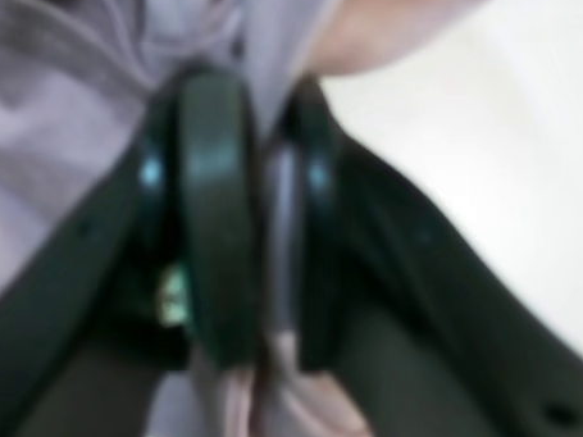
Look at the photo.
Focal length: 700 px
Q: Which has the lower depth value, the point at column 527, row 98 or the point at column 65, row 329?
A: The point at column 65, row 329
Q: Tell me if the point at column 450, row 390 is beyond 1 in from the camera.
A: Yes
Q: need distance the point at column 65, row 329 to the point at column 545, row 45
Give it in inches. A rough figure will do.
A: 6 in
